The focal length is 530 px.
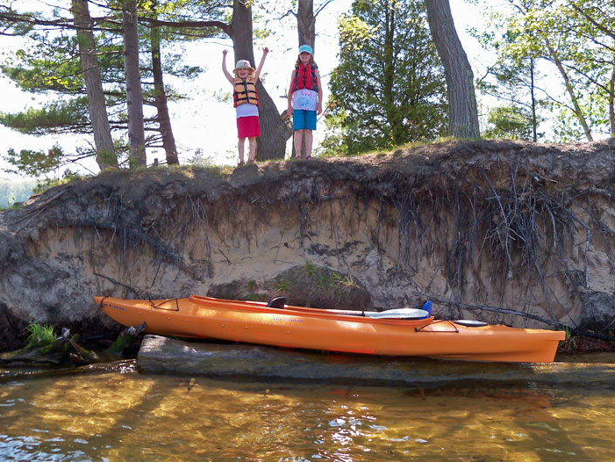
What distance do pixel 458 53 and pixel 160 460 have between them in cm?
720

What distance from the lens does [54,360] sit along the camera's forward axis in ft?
18.5

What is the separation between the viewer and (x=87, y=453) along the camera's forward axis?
3510 millimetres

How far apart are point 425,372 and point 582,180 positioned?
3639 millimetres

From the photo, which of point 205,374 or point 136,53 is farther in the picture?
point 136,53

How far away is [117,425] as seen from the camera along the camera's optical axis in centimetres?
402

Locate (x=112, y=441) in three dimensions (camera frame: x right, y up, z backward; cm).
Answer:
(-136, -147, -372)

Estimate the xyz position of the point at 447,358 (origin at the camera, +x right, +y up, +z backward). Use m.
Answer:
(1.41, -1.28, -5.29)

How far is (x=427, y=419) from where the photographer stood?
4111 mm

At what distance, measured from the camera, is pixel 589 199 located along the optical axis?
698 centimetres

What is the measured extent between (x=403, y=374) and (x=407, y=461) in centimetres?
181

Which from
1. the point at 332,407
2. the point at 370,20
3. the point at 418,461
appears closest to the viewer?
the point at 418,461

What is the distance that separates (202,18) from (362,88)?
179 inches

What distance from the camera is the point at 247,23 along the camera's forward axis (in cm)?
1021

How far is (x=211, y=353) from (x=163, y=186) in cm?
269

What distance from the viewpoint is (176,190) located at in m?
7.11

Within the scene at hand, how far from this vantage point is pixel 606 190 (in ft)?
22.8

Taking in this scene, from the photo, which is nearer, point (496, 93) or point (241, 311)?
point (241, 311)

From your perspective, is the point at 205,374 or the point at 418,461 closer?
the point at 418,461

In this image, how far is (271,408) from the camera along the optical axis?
4416mm

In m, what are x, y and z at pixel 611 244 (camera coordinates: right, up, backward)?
(4.03, -0.18, -6.96)

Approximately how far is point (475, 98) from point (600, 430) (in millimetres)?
5731

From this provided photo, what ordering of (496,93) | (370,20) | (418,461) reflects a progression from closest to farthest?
1. (418,461)
2. (370,20)
3. (496,93)
